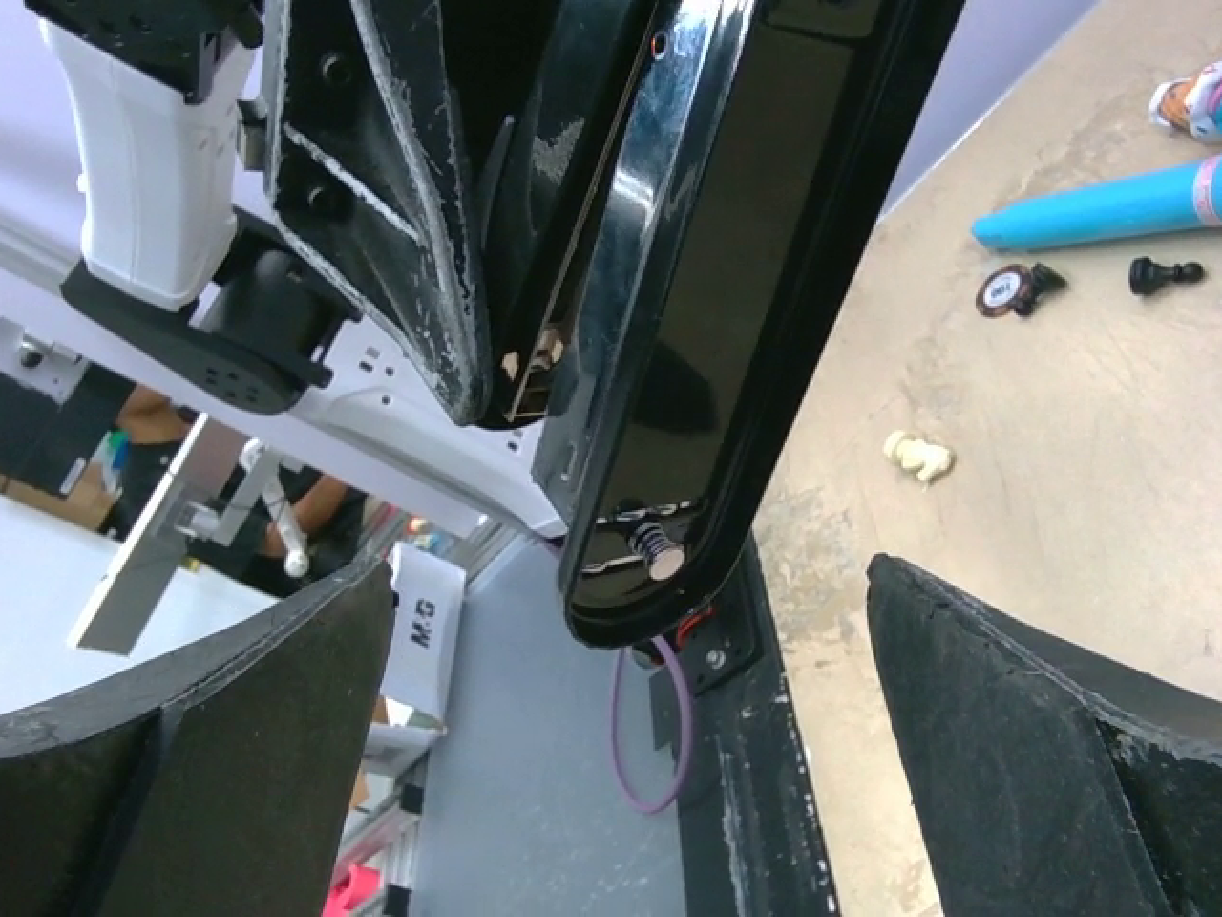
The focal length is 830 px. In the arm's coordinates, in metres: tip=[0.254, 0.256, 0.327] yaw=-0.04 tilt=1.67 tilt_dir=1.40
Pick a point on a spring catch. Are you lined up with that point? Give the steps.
Spring catch: at (650, 554)
Spot straight below the gripper: (621, 616)
Offset right in the image ~ 0.016 m
Offset up in the image ~ -0.002 m
Image right, in the arm's axes = (cos(yaw), sin(yaw)) = (cos(-0.04), sin(-0.04)) = (0.999, -0.040)
Image up, in the arm's axes = (-sin(yaw), cos(yaw)) = (0.040, 0.999)
Move = offset right * image right + offset up * image up = 0.016 * (0.999, -0.040) + (-0.002) * (0.040, 0.999) = (0.016, -0.003) m
Target = tip + move = (0.254, 0.256) + (0.016, -0.003) = (0.270, 0.253) m
Length of the move = sqrt(0.016**2 + (-0.003)**2) = 0.016 m
Lined up (within 0.02 m)? 0.016 < 0.02, so yes
